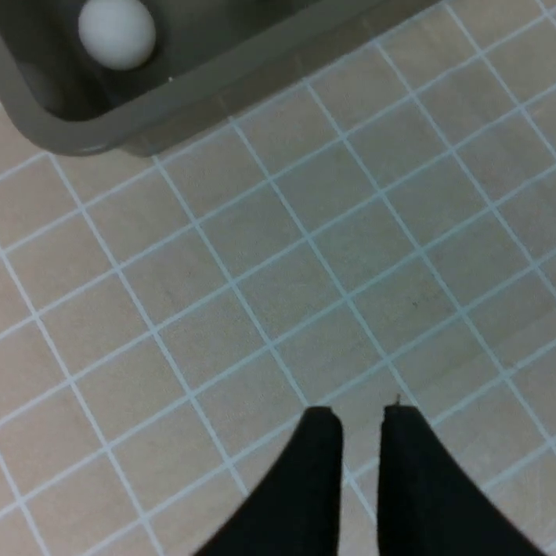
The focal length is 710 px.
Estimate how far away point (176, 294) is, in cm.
37.7
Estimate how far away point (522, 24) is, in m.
0.420
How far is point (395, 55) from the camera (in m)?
0.413
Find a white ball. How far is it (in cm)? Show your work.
Location: (115, 18)
Opposite edges: (78, 31), (155, 31)
Apparent size = 155 - 78 = 77 px
Real size ≈ 4.0 cm
Depth = focal length * real size / apparent size = 710 * 4.0 / 77 = 36.9 cm
